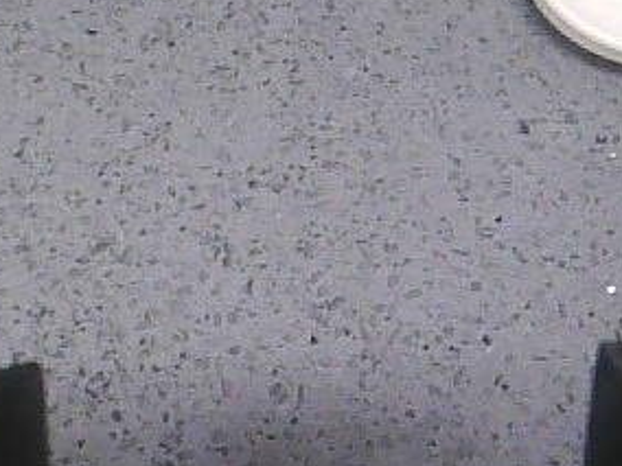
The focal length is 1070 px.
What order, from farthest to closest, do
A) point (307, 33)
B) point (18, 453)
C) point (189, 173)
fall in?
point (307, 33), point (189, 173), point (18, 453)

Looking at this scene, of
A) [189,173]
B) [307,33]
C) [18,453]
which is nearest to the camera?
[18,453]

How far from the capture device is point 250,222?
258 millimetres

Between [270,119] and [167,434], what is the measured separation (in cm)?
8.3

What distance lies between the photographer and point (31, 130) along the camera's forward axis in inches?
10.32

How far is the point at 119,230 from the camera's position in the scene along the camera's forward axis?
0.831 feet

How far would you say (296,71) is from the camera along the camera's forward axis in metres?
0.28

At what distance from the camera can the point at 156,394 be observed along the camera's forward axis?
238 mm

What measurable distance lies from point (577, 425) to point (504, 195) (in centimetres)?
5.9

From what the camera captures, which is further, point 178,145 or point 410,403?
point 178,145

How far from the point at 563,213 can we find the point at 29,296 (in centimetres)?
13.0

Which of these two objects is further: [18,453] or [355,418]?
[355,418]

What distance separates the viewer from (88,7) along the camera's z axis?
0.28 m

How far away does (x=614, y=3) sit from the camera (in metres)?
0.29

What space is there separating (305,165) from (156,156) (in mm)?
37

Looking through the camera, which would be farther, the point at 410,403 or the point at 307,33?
the point at 307,33

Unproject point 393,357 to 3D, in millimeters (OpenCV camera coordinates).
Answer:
(19, 28, 247)

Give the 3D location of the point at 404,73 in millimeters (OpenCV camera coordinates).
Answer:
(24, -42, 279)

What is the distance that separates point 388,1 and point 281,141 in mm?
53

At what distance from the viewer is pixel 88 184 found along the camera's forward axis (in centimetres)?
25.8

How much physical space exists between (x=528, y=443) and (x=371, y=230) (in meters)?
0.06

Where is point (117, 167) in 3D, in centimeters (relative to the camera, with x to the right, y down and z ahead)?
(-4.7, -1.6, 26.0)

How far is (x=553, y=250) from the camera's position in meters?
0.26
